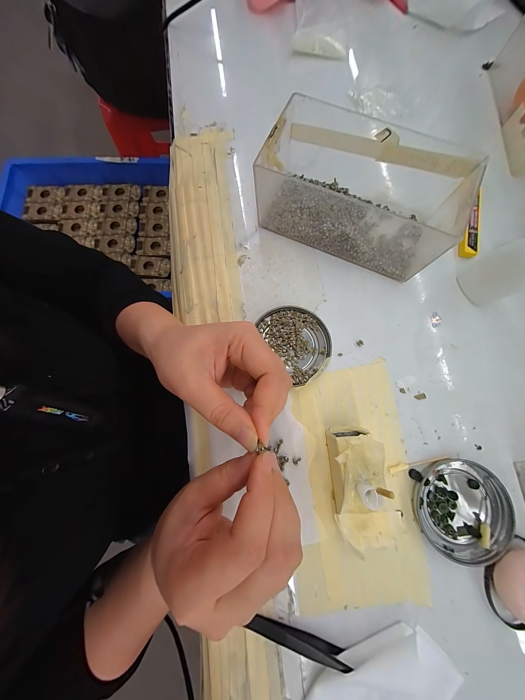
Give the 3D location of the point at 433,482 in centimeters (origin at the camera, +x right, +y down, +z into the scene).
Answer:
(15.5, 12.0, 20.3)

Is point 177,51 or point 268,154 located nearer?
point 268,154

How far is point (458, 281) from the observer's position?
0.794 ft

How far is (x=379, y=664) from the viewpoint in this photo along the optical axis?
0.17 m

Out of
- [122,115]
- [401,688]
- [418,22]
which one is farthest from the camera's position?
[122,115]

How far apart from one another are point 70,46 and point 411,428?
1062 millimetres

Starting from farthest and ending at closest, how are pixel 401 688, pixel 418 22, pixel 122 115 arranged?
pixel 122 115 > pixel 418 22 > pixel 401 688

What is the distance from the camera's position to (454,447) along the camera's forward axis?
0.21m

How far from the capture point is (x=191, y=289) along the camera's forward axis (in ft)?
0.78

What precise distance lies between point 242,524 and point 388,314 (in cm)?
22.6

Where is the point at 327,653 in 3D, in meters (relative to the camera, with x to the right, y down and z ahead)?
(0.050, 0.233, 0.172)

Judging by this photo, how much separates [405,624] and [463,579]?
0.203ft

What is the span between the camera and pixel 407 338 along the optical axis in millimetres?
230

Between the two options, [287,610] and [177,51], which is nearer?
[287,610]

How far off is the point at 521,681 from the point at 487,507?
0.403ft

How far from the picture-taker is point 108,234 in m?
0.57

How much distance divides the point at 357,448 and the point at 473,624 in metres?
0.18

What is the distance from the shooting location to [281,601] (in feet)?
0.61

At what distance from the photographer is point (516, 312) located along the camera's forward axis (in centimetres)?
22.1

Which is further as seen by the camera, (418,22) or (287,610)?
(418,22)

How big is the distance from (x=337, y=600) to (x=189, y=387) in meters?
0.22

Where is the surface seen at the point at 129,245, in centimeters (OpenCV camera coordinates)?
(-33.4, -26.2, 56.3)

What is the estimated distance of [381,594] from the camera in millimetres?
187
